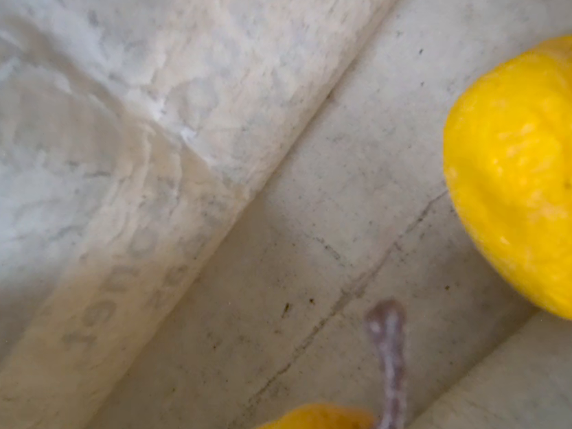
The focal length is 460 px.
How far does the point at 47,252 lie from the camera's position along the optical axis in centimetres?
9.2

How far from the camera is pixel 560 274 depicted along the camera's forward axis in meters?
0.092

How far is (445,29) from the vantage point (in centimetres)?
15.1

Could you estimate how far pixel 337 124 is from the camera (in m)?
0.151

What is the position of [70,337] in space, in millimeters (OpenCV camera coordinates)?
(-56, 30, 113)

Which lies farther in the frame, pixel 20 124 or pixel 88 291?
pixel 88 291

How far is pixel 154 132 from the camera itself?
0.100 metres

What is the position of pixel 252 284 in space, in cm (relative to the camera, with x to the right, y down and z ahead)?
(-1.1, 2.2, 15.1)

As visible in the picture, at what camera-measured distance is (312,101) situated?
139 millimetres

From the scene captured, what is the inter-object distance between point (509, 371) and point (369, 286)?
0.043 m

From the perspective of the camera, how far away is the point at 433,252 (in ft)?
0.460

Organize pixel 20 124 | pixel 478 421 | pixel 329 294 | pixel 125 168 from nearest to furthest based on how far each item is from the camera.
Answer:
pixel 20 124 → pixel 125 168 → pixel 478 421 → pixel 329 294

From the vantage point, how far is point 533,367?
124 mm

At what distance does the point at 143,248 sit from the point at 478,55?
0.364 feet

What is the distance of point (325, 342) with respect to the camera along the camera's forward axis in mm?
144

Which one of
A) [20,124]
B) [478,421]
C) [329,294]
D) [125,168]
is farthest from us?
[329,294]

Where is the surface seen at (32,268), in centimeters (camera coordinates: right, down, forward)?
(-5.2, 1.1, 9.1)

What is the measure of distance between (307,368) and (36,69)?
0.352 feet

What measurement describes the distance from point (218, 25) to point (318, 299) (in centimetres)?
8.1

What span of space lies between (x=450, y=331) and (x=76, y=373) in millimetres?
109

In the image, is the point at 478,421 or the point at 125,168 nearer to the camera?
the point at 125,168

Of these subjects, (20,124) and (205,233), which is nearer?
(20,124)

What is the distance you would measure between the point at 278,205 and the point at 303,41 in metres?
0.050
